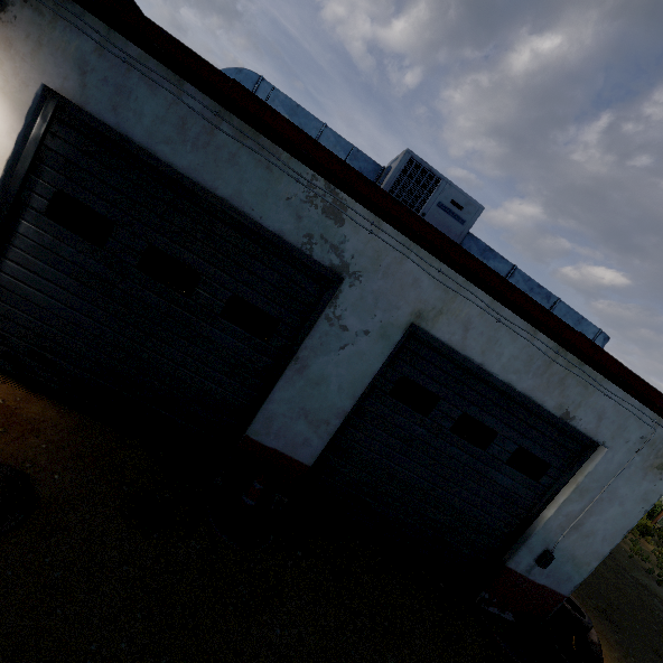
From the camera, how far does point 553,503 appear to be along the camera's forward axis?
553 cm

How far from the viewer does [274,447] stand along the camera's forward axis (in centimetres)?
475

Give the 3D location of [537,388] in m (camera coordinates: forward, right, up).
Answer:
(4.91, 2.79, -0.76)

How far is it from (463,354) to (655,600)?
16256 millimetres

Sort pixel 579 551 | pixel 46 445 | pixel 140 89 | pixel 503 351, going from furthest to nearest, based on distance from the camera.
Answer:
1. pixel 579 551
2. pixel 503 351
3. pixel 46 445
4. pixel 140 89

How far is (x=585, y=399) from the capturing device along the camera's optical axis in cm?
503

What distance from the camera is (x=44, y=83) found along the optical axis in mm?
3474

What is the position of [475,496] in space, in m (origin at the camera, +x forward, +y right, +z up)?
(5.49, 2.18, -2.50)

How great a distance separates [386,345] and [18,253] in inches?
173

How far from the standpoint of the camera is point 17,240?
13.0 feet

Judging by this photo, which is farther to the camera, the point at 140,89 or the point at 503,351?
the point at 503,351

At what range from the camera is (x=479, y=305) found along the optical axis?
452 centimetres

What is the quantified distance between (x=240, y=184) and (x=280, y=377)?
2338 millimetres

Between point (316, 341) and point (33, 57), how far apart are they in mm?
4005

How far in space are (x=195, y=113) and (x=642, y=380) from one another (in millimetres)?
6470

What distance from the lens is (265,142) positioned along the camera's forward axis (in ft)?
12.5

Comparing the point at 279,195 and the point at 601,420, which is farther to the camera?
the point at 601,420

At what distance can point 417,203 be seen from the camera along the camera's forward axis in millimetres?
5032

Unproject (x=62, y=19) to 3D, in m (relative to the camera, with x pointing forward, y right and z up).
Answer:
(3.36, -2.57, 2.98)

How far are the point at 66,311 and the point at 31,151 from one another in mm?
1731

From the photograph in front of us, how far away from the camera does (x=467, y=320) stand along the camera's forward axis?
14.9ft

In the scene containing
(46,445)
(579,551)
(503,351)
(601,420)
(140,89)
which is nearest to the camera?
(140,89)
